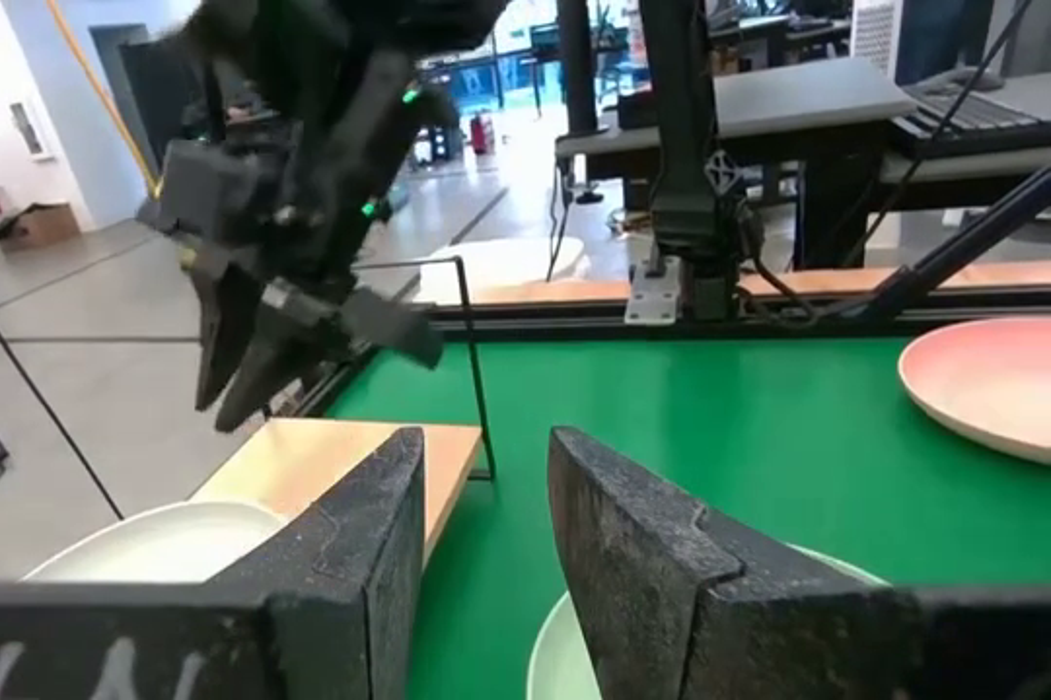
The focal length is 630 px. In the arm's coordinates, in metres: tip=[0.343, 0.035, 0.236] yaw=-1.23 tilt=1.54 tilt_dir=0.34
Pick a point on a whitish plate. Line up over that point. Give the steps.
Whitish plate: at (176, 541)
Spot straight below the gripper: below the image
Gap right in the image ~ -0.189 m
Gap up in the image ~ 0.206 m
Image right, in the arm's axes = (cos(yaw), sin(yaw)) = (cos(-1.23), sin(-1.23)) = (0.334, -0.942)
Image up, in the arm's axes = (-sin(yaw), cos(yaw)) = (0.942, 0.334)
Move = gap right * image right + gap up * image up = -0.189 * (0.334, -0.942) + 0.206 * (0.942, 0.334) = (0.131, 0.247) m
Target = tip + move = (0.343, 0.035) + (0.131, 0.247) = (0.474, 0.282) m
Length of the move = sqrt(0.131**2 + 0.247**2) = 0.280 m
Already lined up (within 0.02 m)? 0.280 >= 0.02, so no
